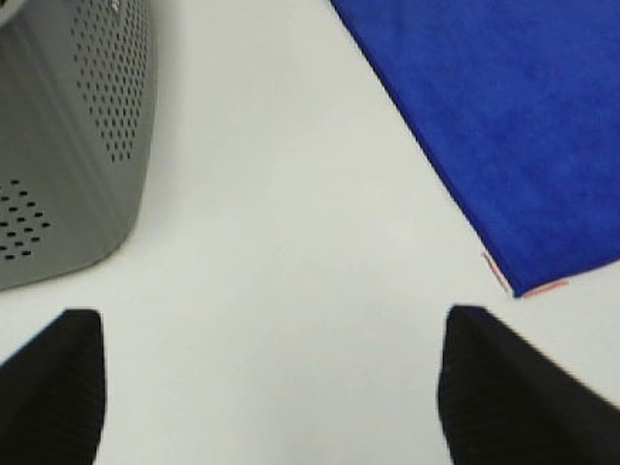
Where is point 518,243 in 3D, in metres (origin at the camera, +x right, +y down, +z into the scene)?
(0.124, 0.006, 0.428)

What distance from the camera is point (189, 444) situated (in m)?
0.386

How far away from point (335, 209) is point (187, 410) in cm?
15.7

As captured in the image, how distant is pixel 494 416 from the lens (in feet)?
0.333

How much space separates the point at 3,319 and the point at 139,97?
178 millimetres

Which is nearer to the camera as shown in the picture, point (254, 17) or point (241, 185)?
point (241, 185)

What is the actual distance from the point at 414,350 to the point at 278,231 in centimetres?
11.8

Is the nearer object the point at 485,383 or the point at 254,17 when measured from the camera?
the point at 485,383

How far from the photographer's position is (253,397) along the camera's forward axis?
39.6cm

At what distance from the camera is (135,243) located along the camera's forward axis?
469 millimetres

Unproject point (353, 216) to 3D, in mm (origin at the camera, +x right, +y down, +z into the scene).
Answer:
(29, -11, 458)

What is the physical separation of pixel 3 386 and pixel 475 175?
403mm

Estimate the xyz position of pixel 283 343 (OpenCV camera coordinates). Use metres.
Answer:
(-0.016, 0.064, 0.412)

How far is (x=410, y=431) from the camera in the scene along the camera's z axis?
0.375 m

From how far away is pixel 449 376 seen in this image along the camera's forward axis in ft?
0.393

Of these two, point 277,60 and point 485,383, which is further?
point 277,60

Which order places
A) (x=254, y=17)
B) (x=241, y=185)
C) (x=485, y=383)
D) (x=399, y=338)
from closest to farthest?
1. (x=485, y=383)
2. (x=399, y=338)
3. (x=241, y=185)
4. (x=254, y=17)

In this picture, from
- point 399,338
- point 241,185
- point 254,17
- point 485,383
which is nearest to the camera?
point 485,383

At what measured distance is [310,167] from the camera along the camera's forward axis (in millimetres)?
486

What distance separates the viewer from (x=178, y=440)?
38.8 centimetres

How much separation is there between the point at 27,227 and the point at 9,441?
0.350 m

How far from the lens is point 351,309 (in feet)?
1.376
